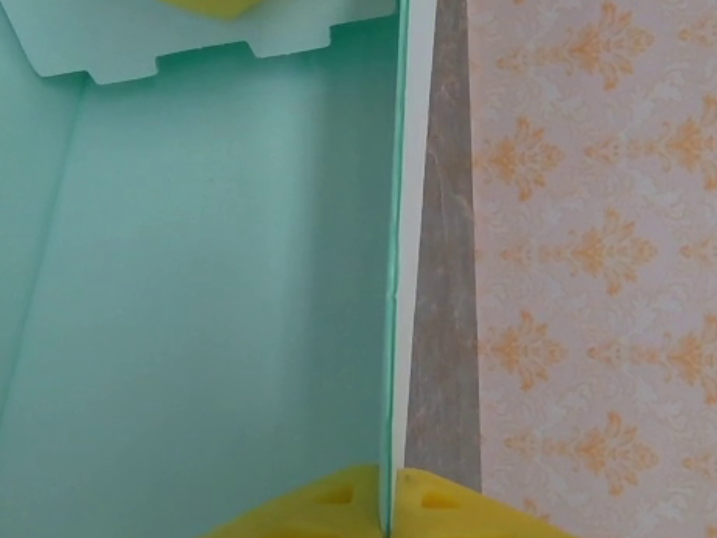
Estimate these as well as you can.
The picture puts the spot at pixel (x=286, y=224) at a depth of 0.143 metres.
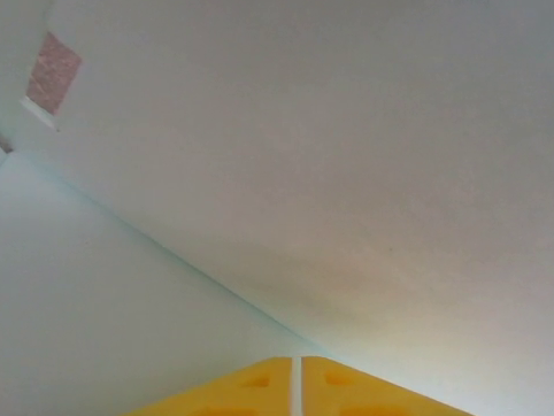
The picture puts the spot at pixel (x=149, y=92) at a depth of 0.069 metres.
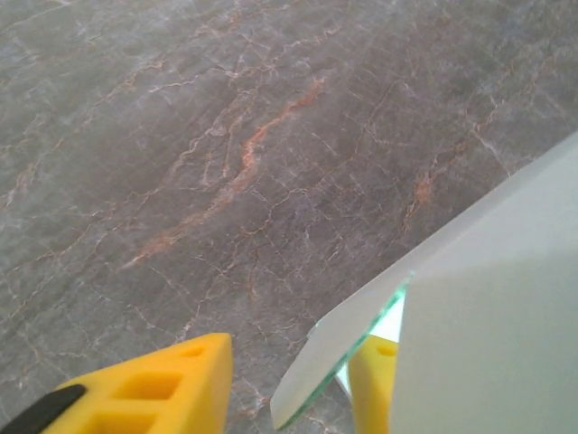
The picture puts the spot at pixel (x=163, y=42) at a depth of 0.256 metres.
